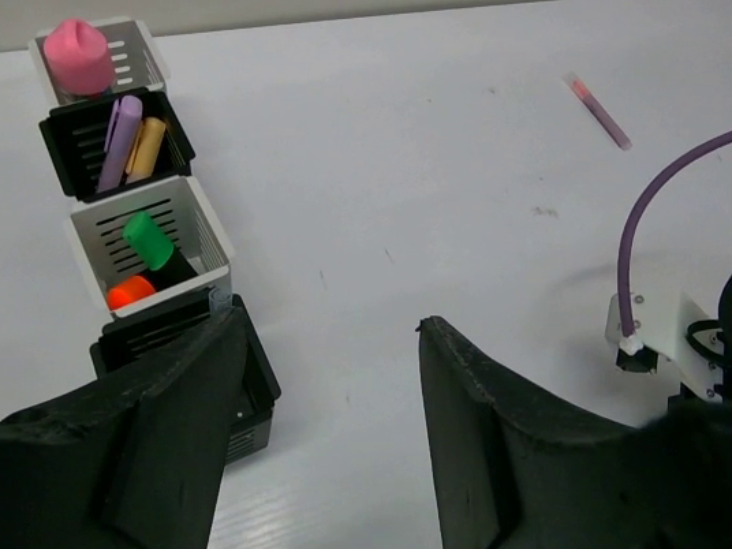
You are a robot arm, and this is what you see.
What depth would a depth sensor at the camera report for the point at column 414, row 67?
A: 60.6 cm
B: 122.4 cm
A
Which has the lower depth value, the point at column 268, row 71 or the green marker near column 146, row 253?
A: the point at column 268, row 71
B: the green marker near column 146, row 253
B
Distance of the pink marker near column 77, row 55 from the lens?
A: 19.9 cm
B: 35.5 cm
B
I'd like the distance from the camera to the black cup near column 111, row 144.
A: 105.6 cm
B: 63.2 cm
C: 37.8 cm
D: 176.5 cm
C
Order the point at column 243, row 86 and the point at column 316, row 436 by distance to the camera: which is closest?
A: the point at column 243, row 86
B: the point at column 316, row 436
B
